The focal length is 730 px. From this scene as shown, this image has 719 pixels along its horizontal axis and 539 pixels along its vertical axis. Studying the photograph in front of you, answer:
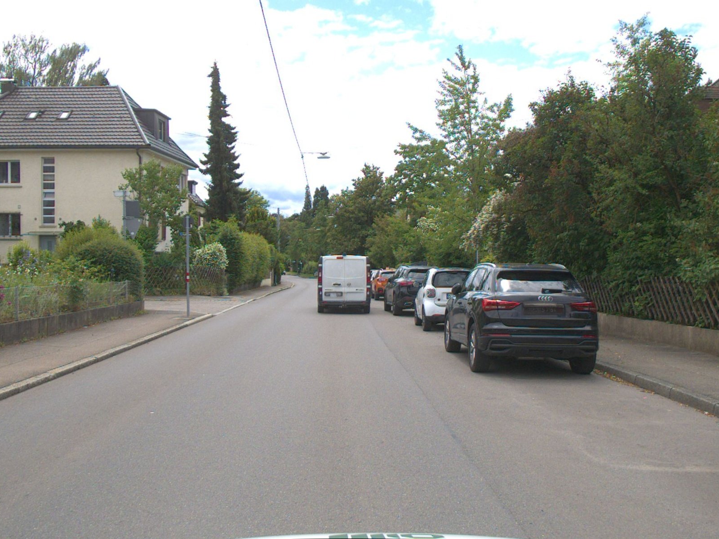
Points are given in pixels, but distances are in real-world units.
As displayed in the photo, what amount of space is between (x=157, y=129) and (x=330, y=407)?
121 ft

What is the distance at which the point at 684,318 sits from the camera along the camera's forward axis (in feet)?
42.4

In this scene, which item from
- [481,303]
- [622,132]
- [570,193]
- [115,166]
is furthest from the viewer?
[115,166]

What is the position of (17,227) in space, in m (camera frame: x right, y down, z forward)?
(-19.27, -2.29, 40.58)

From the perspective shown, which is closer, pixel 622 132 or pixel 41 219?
pixel 622 132

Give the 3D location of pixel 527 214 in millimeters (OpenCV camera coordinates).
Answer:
(4240, -1337, 18364)

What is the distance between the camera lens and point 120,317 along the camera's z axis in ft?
65.0

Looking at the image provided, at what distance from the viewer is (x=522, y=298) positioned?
10.2 meters

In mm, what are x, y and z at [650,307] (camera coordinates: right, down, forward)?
(5604, 685, 14039)

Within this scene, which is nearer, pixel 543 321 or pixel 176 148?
pixel 543 321

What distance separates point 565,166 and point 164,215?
24603mm

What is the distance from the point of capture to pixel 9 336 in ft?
42.8

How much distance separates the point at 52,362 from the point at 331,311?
14.5 meters

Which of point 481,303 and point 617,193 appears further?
point 617,193

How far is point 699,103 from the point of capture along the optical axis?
52.2ft

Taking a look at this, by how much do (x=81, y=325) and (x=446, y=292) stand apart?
28.6 ft

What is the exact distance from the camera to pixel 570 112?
644 inches

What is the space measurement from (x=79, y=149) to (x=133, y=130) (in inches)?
118

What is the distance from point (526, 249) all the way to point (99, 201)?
25.5m

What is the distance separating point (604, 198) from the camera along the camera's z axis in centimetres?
1422

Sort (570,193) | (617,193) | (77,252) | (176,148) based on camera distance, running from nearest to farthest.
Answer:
(617,193)
(570,193)
(77,252)
(176,148)

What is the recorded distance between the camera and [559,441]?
640 centimetres

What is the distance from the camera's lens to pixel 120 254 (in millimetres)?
21738
